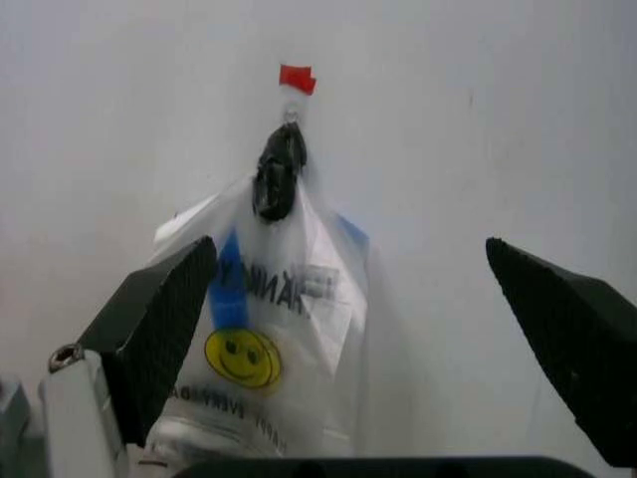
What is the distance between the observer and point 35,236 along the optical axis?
1.884 feet

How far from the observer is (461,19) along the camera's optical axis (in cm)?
47.7

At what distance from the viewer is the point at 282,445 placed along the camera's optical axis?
41.2cm

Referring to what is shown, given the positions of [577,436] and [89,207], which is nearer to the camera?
[577,436]

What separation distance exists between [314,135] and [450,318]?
28.5 cm

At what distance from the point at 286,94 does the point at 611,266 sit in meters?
0.49

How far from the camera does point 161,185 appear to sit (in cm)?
54.1

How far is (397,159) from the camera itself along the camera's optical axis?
0.48 meters

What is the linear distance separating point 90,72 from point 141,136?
0.467 feet

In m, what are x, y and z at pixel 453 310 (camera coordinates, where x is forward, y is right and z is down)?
(0.457, 0.194, 0.072)

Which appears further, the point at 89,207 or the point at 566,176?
the point at 89,207

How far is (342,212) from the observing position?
490 mm

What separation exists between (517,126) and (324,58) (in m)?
0.29

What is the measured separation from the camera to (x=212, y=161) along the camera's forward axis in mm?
528

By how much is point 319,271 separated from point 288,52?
27.7 cm

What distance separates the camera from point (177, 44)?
54.8 centimetres

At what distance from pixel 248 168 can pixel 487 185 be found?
0.36m

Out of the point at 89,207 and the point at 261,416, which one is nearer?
the point at 261,416

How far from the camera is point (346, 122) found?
49.6 centimetres

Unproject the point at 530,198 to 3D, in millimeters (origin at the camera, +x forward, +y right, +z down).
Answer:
(449, 299, -45)

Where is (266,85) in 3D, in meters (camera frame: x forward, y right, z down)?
(0.520, -0.081, -0.189)
